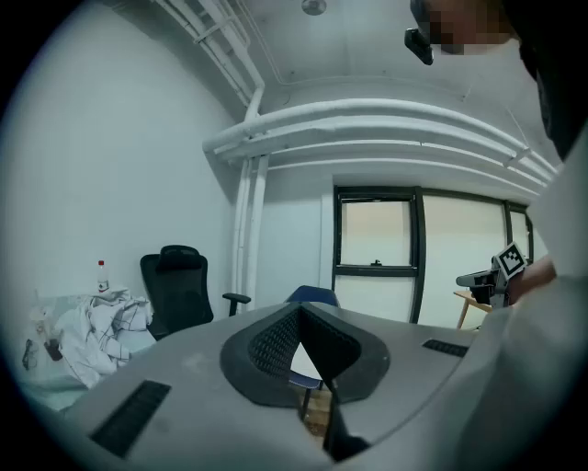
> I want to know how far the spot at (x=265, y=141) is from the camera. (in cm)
~103.7 centimetres
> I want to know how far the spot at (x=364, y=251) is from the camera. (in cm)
~137.1 centimetres
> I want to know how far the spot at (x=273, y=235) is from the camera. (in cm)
~130.9 centimetres
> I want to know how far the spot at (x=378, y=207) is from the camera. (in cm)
~135.8 centimetres
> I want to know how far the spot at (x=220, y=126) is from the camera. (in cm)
~115.8 centimetres
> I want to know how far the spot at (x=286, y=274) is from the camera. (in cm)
~123.6 centimetres
